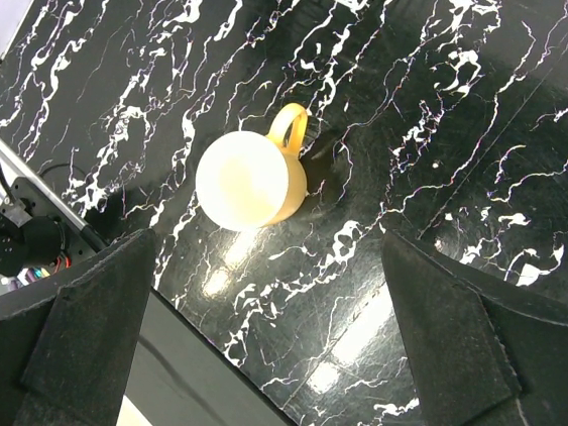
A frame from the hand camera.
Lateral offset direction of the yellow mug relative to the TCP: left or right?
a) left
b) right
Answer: a
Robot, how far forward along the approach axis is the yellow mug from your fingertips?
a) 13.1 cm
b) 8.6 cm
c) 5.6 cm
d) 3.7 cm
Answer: a
